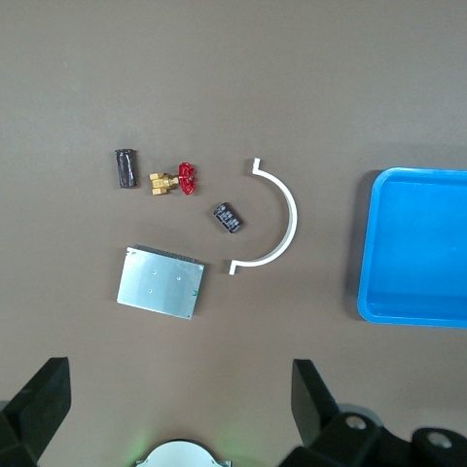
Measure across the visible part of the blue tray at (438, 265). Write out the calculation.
Physical size ≈ 25.9 cm
Edge pixels: (434, 325), (443, 170)
Apparent size = √((443 - 434)² + (325 - 170)²) = 155 px
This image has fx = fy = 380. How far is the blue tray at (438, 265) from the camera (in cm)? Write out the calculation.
Distance = focal length · physical size / apparent size = 380 · 25.9 / 155 = 63.5 cm
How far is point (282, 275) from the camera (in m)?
0.664
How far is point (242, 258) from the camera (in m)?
0.660
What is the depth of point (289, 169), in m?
0.631
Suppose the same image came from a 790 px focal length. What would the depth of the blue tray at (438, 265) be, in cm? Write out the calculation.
Distance = focal length · physical size / apparent size = 790 · 25.9 / 155 = 132.0 cm
